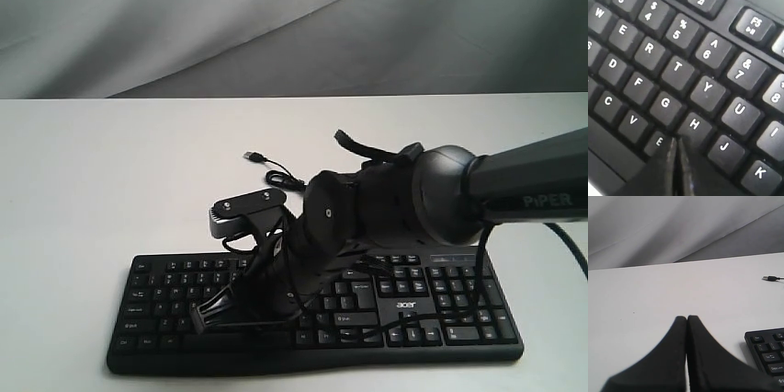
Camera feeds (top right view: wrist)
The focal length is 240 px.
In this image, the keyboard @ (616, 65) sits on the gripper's left.
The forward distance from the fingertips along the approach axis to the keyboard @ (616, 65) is 3.5cm.
